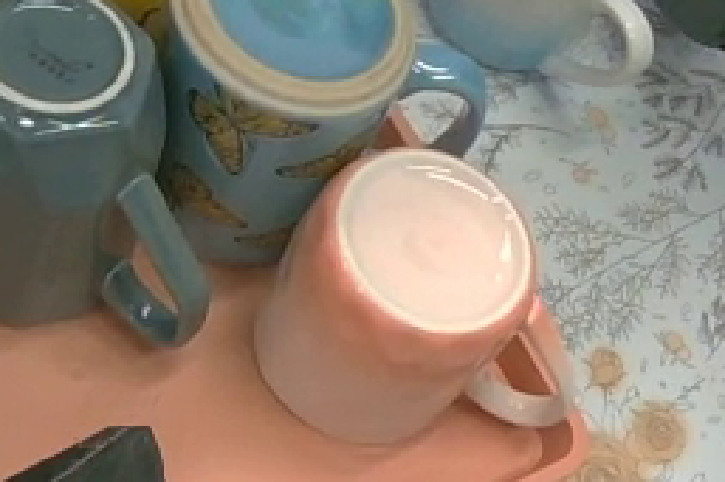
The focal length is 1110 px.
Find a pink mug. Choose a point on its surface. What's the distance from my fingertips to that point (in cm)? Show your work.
Where the fingertips would meet: at (481, 457), depth ~ 14.9 cm
Pink mug: at (404, 291), depth ~ 36.6 cm
Forward = object depth - fingertip depth = 36.6 - 14.9 = 21.7 cm
Right of the fingertips ~ -2.7 cm
Down from the fingertips ~ -2.8 cm
Total distance = sqrt(forward**2 + right**2 + down**2) = sqrt(21.7**2 + (-2.7)**2 + (-2.8)**2) = 22.0 cm
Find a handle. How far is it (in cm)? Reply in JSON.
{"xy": [165, 325], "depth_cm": 39.0}
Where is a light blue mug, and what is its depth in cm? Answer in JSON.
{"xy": [291, 52], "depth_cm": 35.6}
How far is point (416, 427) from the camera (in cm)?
43.3
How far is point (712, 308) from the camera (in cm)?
56.7
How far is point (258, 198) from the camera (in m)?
0.394
